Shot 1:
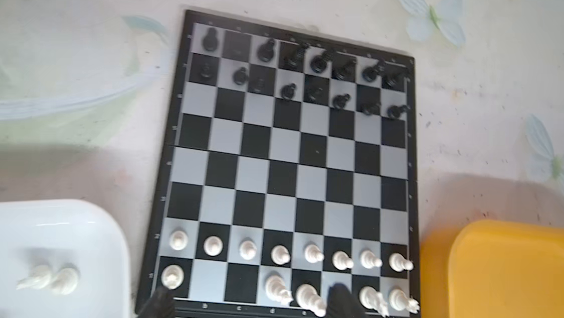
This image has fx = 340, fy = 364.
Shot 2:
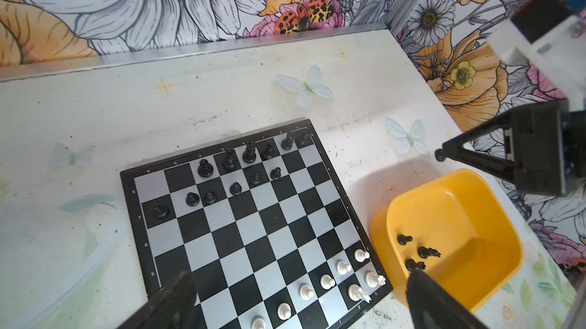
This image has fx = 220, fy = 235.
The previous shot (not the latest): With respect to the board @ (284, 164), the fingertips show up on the left side of the frame.
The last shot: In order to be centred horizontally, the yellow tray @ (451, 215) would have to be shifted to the left.
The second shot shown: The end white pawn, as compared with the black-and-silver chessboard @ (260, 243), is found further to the right in the image.
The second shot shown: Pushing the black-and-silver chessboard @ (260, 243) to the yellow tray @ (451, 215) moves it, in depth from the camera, farther
